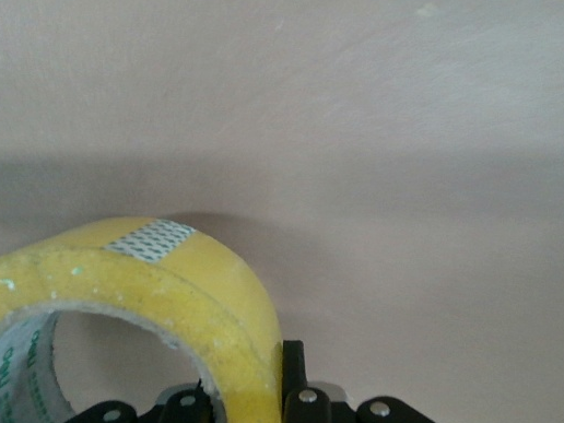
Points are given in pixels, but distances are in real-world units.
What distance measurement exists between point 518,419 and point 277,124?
195mm

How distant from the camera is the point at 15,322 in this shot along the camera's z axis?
124mm

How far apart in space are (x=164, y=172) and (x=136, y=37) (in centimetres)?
5.6

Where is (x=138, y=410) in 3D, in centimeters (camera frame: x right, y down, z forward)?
(-6.9, 9.6, 20.4)

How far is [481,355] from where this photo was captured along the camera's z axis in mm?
209

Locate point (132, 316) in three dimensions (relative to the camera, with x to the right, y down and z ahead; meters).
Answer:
(-0.041, 0.029, 0.117)

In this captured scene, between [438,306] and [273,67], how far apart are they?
0.14 metres

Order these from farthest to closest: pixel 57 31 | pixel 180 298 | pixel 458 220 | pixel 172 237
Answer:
pixel 458 220 > pixel 57 31 > pixel 172 237 > pixel 180 298

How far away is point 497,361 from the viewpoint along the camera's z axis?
0.21 meters

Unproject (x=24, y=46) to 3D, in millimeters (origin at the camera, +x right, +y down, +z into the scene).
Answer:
(-105, -67, 172)

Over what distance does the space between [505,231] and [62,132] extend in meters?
0.20

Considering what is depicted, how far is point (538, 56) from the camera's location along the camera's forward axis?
0.597 ft

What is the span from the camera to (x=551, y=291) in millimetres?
204

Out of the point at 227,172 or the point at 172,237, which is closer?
the point at 172,237

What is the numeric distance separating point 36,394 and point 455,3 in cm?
23.8

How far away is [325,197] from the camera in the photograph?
0.19 m

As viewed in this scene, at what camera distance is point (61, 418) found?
184 millimetres

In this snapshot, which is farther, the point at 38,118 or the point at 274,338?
the point at 38,118

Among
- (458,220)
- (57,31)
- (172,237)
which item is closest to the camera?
(172,237)

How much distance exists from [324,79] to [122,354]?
0.511 feet

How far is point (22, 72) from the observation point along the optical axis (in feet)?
0.57

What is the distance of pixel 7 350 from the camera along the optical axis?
0.15m

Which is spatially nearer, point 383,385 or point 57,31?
point 57,31
